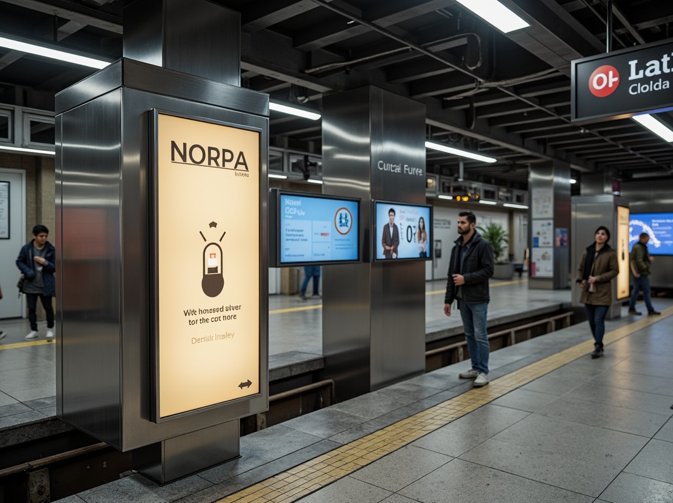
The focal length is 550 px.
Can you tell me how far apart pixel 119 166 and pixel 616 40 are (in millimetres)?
5819

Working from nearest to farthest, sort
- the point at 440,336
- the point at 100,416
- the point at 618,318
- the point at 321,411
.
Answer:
the point at 100,416 < the point at 321,411 < the point at 440,336 < the point at 618,318

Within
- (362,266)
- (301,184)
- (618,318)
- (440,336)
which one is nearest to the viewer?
(362,266)

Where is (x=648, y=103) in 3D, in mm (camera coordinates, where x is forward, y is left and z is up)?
(4243, -2446, 1161)

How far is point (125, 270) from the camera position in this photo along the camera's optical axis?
3.15 meters

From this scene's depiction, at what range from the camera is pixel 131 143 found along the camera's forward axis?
3148mm

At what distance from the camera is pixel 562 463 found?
372 centimetres

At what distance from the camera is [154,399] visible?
3.27 metres

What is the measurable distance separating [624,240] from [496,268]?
360 inches

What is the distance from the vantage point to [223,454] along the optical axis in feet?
12.6

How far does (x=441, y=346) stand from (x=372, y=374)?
9.29 feet

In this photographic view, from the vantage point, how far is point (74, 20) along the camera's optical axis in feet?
16.0

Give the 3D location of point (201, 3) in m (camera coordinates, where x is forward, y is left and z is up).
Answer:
(3.77, 0.93, 1.71)

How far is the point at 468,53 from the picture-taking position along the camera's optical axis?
5.83 meters

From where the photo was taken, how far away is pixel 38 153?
8.39 metres

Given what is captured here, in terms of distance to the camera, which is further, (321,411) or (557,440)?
(321,411)

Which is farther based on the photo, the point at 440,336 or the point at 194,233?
the point at 440,336

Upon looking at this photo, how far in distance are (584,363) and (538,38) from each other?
398cm

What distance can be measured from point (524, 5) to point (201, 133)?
2789 millimetres

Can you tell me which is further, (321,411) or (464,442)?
(321,411)

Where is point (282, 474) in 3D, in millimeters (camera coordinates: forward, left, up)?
(3621, 355, -1476)

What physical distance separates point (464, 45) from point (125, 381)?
532 centimetres

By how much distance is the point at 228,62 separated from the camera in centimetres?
394
